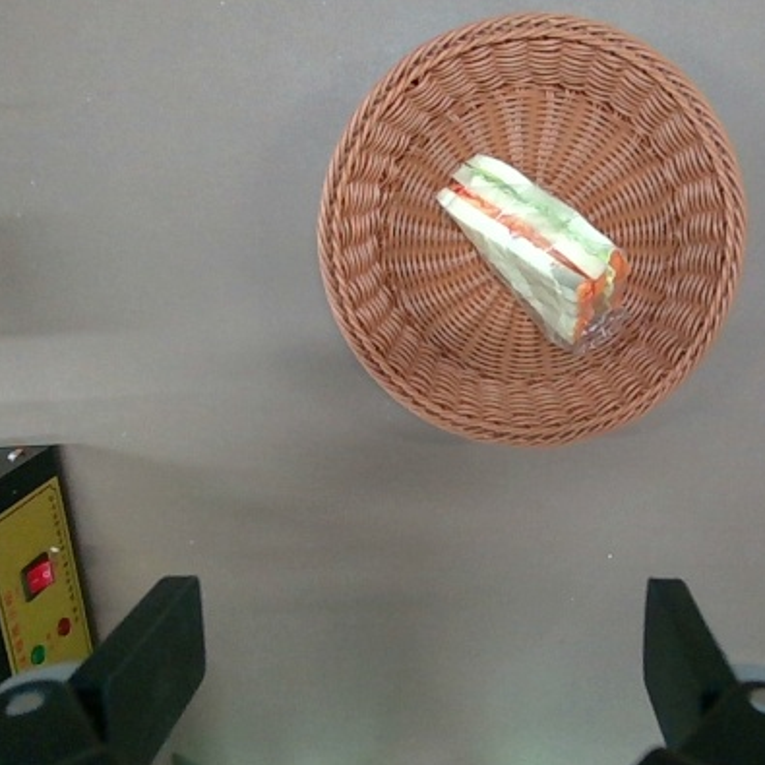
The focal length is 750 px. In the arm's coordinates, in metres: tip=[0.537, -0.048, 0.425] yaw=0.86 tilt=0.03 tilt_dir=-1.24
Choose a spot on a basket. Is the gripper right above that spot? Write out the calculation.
Basket: pixel (423, 361)
Going straight down, the gripper lands at: (474, 315)
Error right in the picture ≈ -0.039 m
Error up in the picture ≈ -0.033 m
Picture right, in the arm's axes = (cos(yaw), sin(yaw)) = (cos(0.86), sin(0.86)) = (0.652, 0.758)
Picture up, in the arm's axes = (-sin(yaw), cos(yaw)) = (-0.758, 0.652)
Move = error right * picture right + error up * picture up = -0.039 * (0.652, 0.758) + (-0.033) * (-0.758, 0.652) = (0.000, -0.051) m
Target = tip + move = (0.537, -0.048) + (0.000, -0.051) = (0.537, -0.099) m
Distance to move = sqrt(0.000^2 + (-0.051)^2) = 0.051 m
Lined up (within 0.02 m)? 0.051 >= 0.02, so no
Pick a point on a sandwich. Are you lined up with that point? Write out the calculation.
Sandwich: pixel (535, 244)
Going straight down, the gripper lands at: (474, 315)
Error right in the picture ≈ 0.040 m
Error up in the picture ≈ 0.056 m
Picture right, in the arm's axes = (cos(yaw), sin(yaw)) = (cos(0.86), sin(0.86)) = (0.652, 0.758)
Picture up, in the arm's axes = (-sin(yaw), cos(yaw)) = (-0.758, 0.652)
Move = error right * picture right + error up * picture up = 0.040 * (0.652, 0.758) + 0.056 * (-0.758, 0.652) = (-0.016, 0.067) m
Target = tip + move = (0.537, -0.048) + (-0.016, 0.067) = (0.521, 0.019) m
Distance to move = sqrt((-0.016)^2 + 0.067^2) = 0.069 m
Lined up (within 0.02 m)? 0.069 >= 0.02, so no
